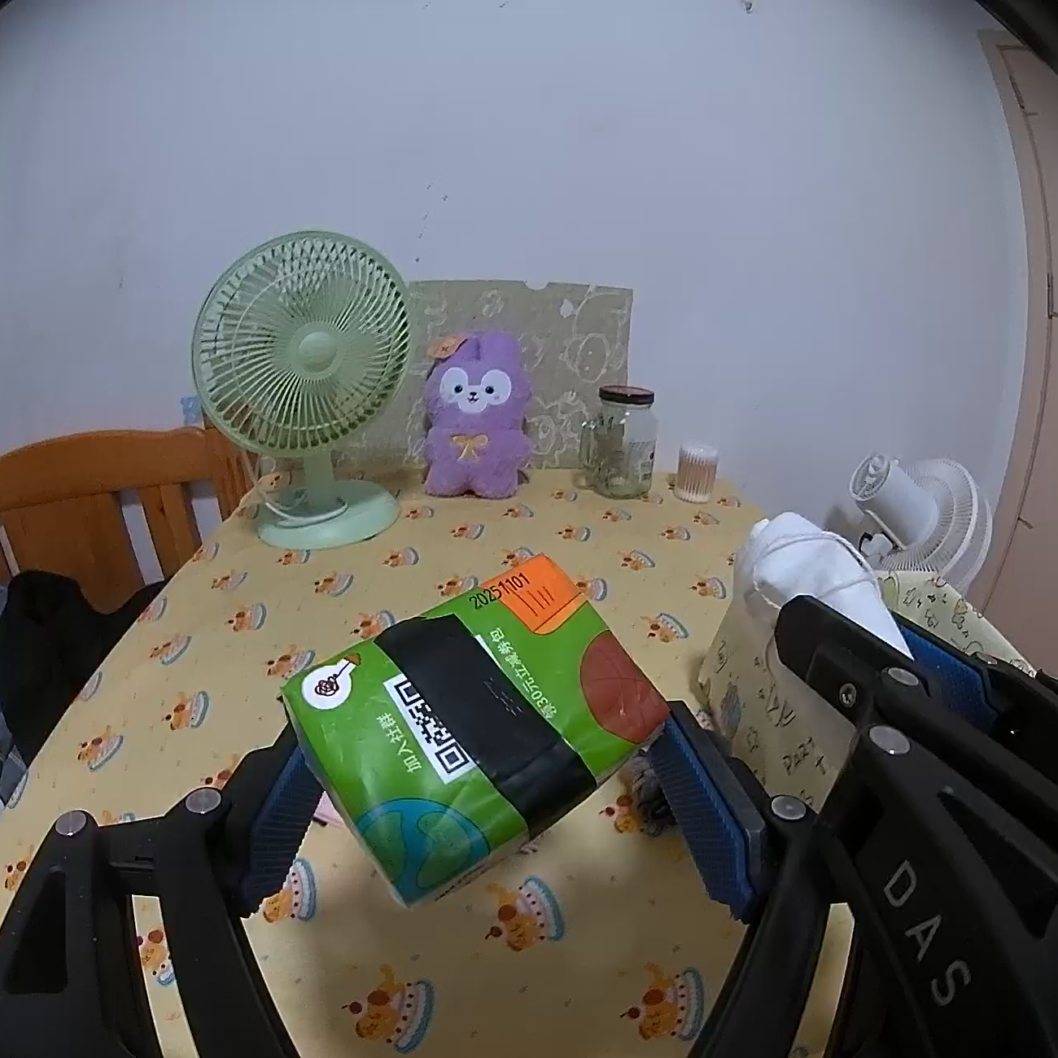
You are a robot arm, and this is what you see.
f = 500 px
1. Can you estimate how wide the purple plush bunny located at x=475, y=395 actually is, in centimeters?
That'd be about 12.1 centimeters.
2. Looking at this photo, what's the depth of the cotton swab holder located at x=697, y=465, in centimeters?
I'd estimate 62.4 centimeters.
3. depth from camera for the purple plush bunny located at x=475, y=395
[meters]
The camera is 0.607 meters from the purple plush bunny located at x=475, y=395.
